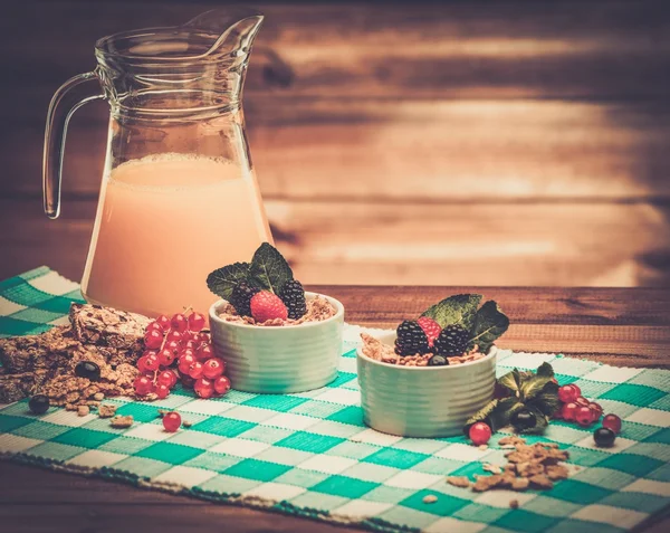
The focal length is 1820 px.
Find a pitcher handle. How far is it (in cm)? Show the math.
Position in the image: (59, 132)
Edge pixels: (47, 216), (79, 74)
Size in the image = √((79 - 47)² + (216 - 74)²) = 146 px
Real size ≈ 10.9 cm
Depth = focal length · real size / size in the image = 1820 · 10.9 / 146 = 135.9 cm
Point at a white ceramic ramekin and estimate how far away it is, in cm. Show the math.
Position in the image: (423, 395)
Edge pixels: (361, 397), (493, 391)
Size in the image = √((493 - 361)² + (397 - 391)²) = 132 px
Real size ≈ 8.5 cm
Depth = focal length · real size / size in the image = 1820 · 8.5 / 132 = 117.2 cm
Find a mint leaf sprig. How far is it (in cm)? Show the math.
Position in the image: (522, 398)
Edge pixels: (465, 428), (556, 383)
Size in the image = √((556 - 465)² + (428 - 383)²) = 102 px
Real size ≈ 6.7 cm
Depth = focal length · real size / size in the image = 1820 · 6.7 / 102 = 119.5 cm
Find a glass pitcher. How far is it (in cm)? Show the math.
Position in the image: (166, 163)
Edge pixels: (151, 315), (180, 27)
Size in the image = √((180 - 151)² + (315 - 27)²) = 289 px
Real size ≈ 21.4 cm
Depth = focal length · real size / size in the image = 1820 · 21.4 / 289 = 134.8 cm
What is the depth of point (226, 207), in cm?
135.0
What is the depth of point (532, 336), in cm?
137.8
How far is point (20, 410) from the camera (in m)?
1.223
